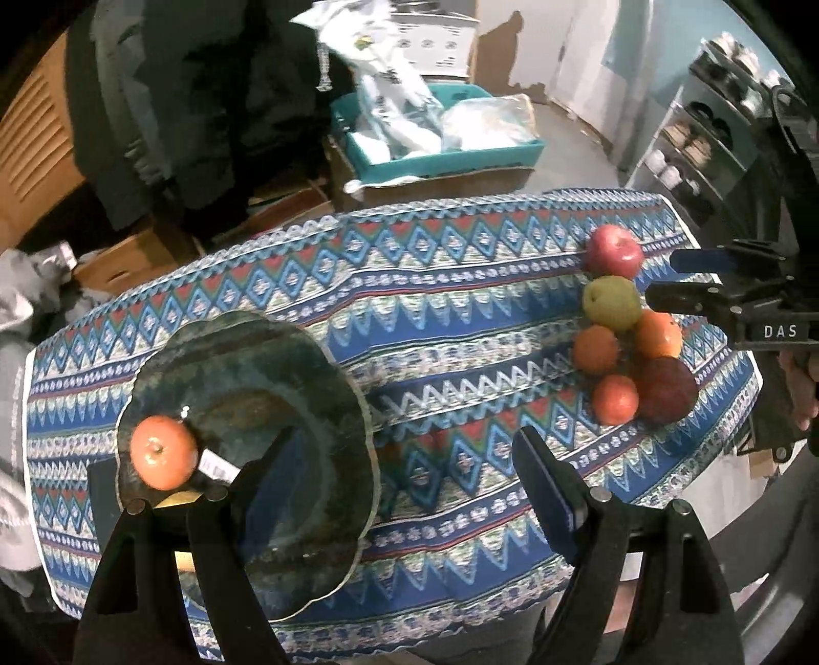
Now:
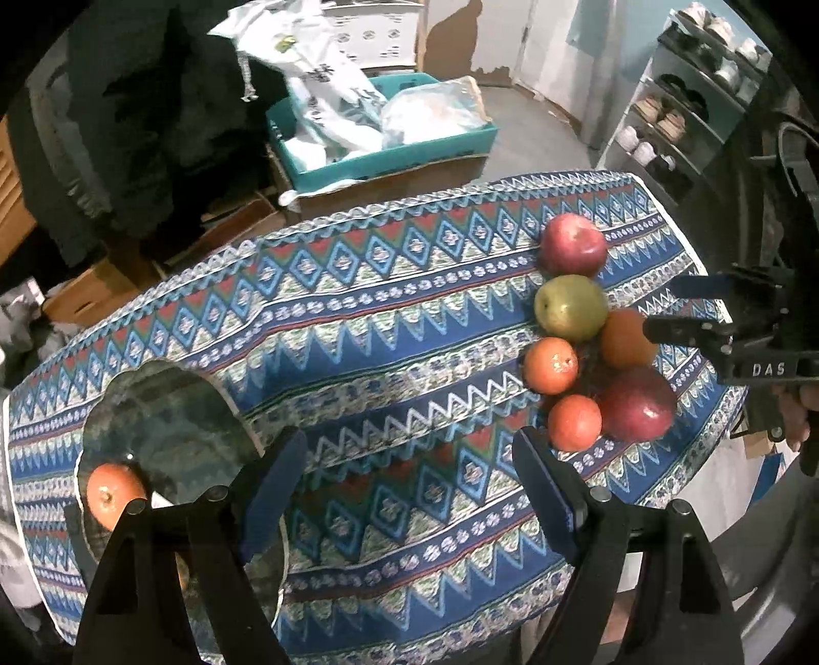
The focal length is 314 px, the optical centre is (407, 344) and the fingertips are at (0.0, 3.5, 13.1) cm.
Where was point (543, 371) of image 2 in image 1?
[591, 352]
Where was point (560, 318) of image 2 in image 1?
[604, 311]
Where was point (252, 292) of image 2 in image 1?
[336, 261]
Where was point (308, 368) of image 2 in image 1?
[395, 331]
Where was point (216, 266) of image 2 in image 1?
[296, 236]
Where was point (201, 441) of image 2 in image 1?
[273, 397]
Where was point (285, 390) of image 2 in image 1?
[374, 348]
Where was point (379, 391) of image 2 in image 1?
[457, 357]
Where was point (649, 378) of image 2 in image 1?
[678, 367]
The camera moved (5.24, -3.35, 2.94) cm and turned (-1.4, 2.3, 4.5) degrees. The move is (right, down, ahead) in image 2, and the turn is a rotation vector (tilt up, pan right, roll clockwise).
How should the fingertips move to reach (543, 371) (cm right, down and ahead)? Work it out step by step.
Same point in image 1: (591, 352)
Lens distortion: too large to triangulate
Estimated depth: about 23.2 cm
Right of the camera: about 10.8 cm
Down from the camera: about 2.1 cm
Offset = (right, down, depth) - fingertips = (10.8, 2.1, 23.2) - (0.0, 3.5, 13.1) = (10.8, -1.4, 10.1) cm
Between the fingers? no
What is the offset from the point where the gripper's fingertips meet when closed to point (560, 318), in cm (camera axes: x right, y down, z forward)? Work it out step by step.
Same point in image 1: (604, 311)
Lens distortion: too large to triangulate
Estimated depth: about 24.1 cm
Right of the camera: about 12.8 cm
Down from the camera: about -2.2 cm
Offset = (right, down, depth) - fingertips = (12.8, -2.2, 24.1) - (0.0, 3.5, 13.1) = (12.8, -5.7, 11.0) cm
Between the fingers? no
